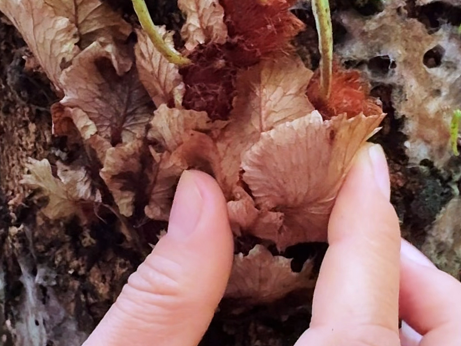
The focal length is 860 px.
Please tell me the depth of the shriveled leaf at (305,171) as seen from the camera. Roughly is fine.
21 centimeters

